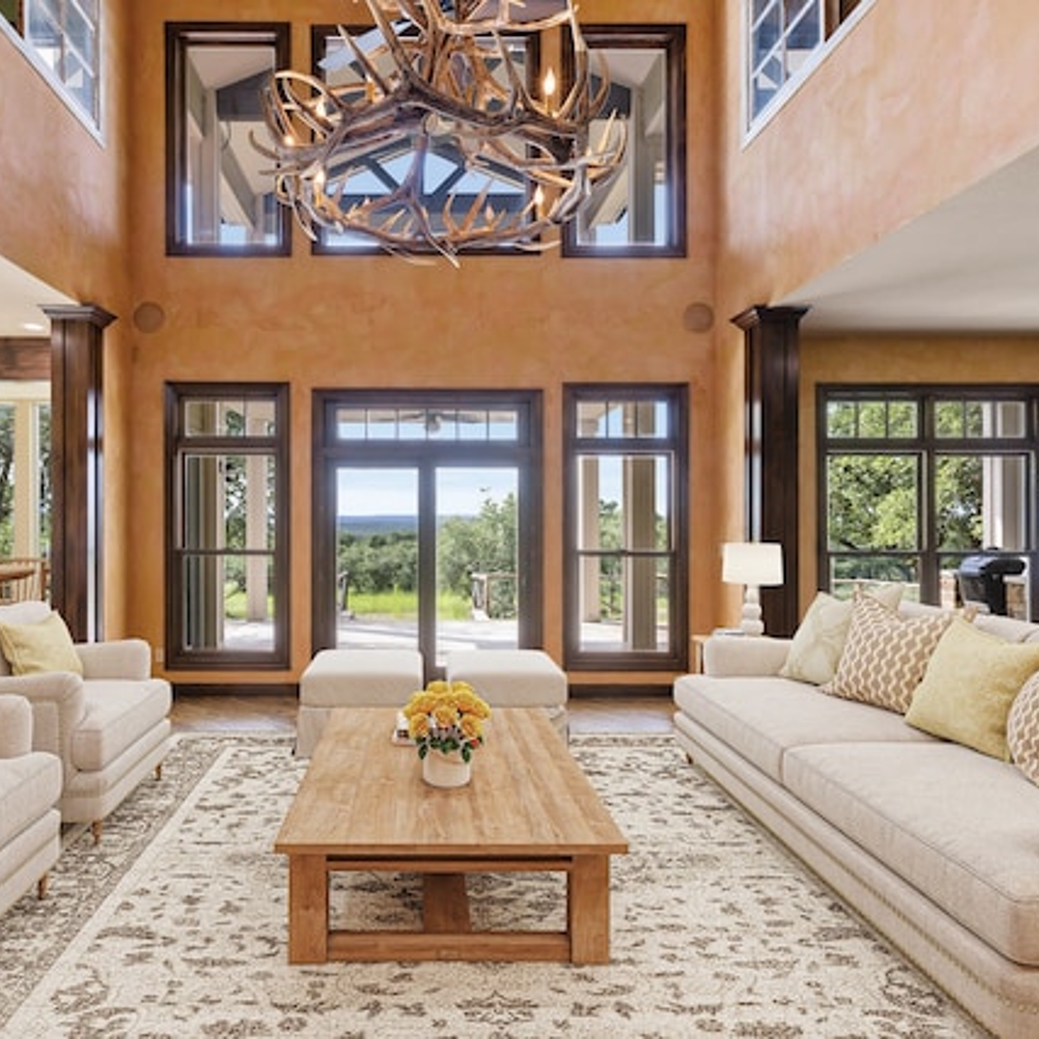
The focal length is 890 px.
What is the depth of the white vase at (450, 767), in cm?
305.5
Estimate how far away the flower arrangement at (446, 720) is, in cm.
304.5
